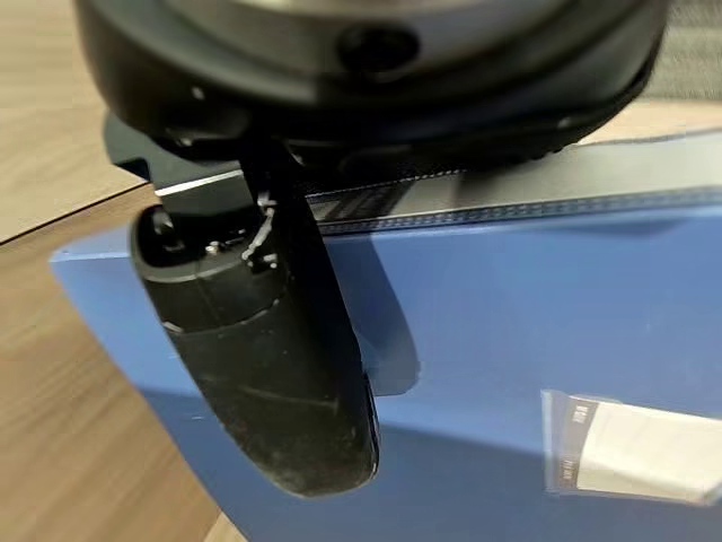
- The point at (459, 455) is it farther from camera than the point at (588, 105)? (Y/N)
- Y.
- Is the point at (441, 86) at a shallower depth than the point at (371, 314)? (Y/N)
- Y.
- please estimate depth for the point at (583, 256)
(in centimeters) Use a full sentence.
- Seen from the camera, the point at (583, 256) lies at a depth of 7.9 centimetres.
